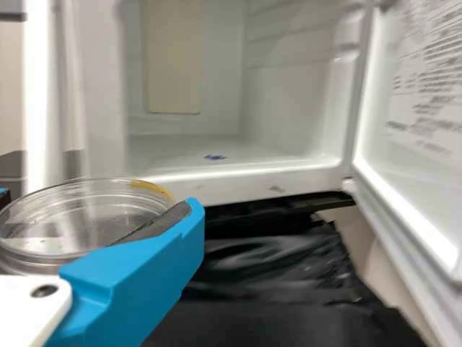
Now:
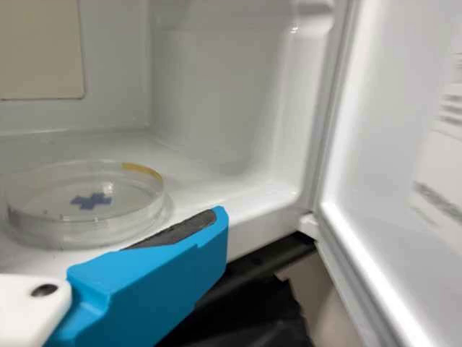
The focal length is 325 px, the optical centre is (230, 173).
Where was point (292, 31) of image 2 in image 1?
[335, 61]
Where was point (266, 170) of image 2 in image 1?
[318, 148]
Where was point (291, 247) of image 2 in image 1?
[334, 197]
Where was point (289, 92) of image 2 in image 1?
[334, 97]
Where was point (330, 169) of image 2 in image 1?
[360, 143]
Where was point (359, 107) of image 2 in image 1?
[375, 101]
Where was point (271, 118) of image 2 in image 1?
[322, 114]
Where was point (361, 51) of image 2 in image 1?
[376, 68]
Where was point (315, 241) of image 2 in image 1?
[351, 195]
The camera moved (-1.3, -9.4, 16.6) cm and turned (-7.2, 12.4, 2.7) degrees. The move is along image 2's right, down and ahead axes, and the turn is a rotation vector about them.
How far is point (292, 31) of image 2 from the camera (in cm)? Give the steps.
Match in image 1: (335, 61)
Lens distortion: small
Corrected for the turn = (335, 61) rotated by (7.2, -12.4, -2.7) degrees = (258, 16)
Shift in x = 258 - 292 = -34 px
Pixels from centre = 258 - 230 = 28 px
Depth = (focal length * move right - pixels from centre * move ahead) / shift = (325 * (-1.3) - 28 * 16.6) / (-34) = (-422.5 - 464.8) / (-34) = -887.3 / (-34) = 26.1 cm
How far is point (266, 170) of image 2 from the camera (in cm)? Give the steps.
Match in image 1: (318, 148)
Lens distortion: small
Corrected for the turn = (318, 148) rotated by (7.2, -12.4, -2.7) degrees = (244, 105)
Shift in y = 105 - 170 = -65 px
Pixels from centre = 105 - 173 = -68 px
Depth = (focal length * move down - pixels from centre * move ahead) / shift = (325 * (-9.4) - (-68) * 16.6) / (-65) = (-3055 - (-1128.8)) / (-65) = -1926.2 / (-65) = 29.6 cm
